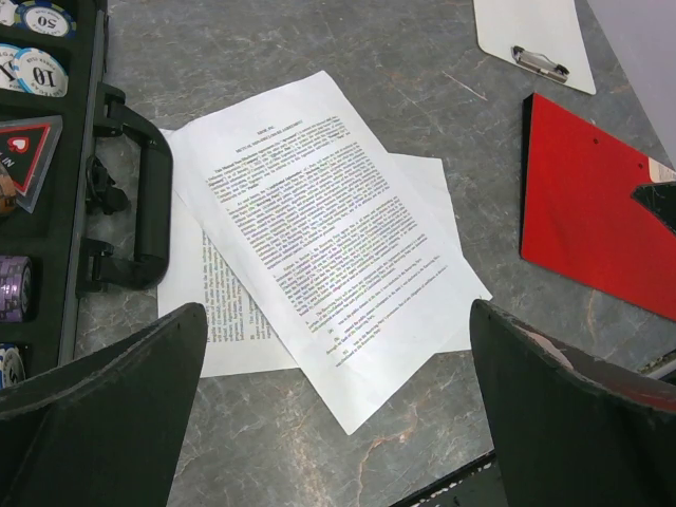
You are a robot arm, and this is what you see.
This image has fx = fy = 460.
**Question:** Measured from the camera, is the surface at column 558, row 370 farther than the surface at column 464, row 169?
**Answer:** No.

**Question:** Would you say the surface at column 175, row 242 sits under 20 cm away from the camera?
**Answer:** No.

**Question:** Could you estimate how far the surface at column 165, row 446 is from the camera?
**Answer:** 11 cm.

